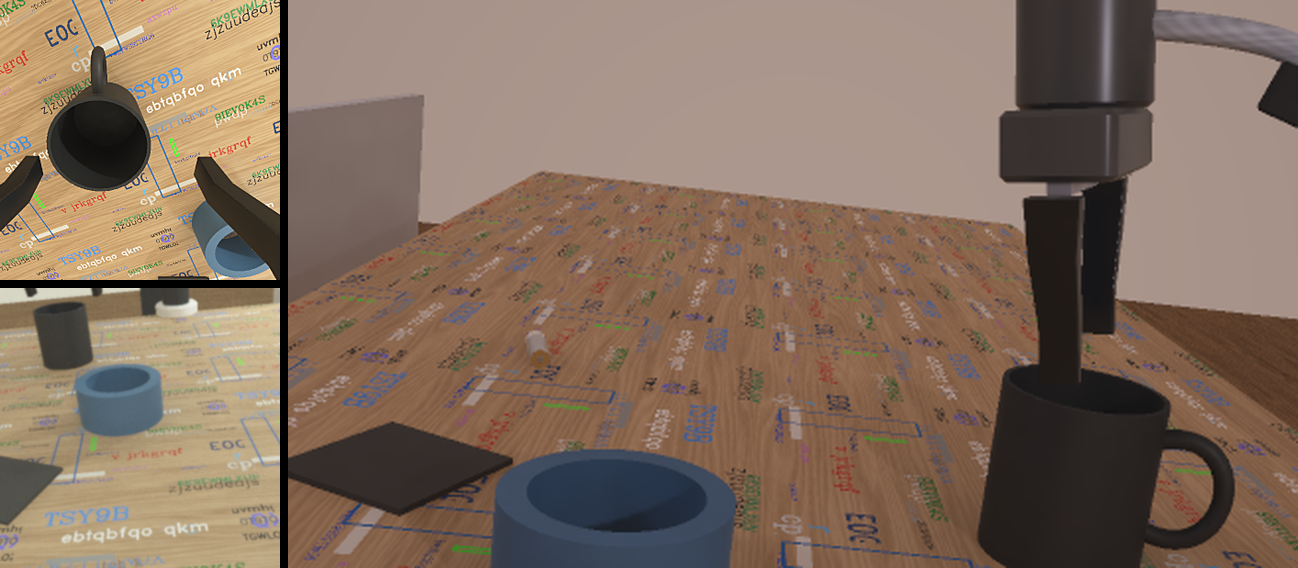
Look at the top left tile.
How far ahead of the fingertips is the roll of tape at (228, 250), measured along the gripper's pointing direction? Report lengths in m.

0.060 m

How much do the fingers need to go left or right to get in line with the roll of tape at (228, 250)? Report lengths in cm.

right 16.2 cm

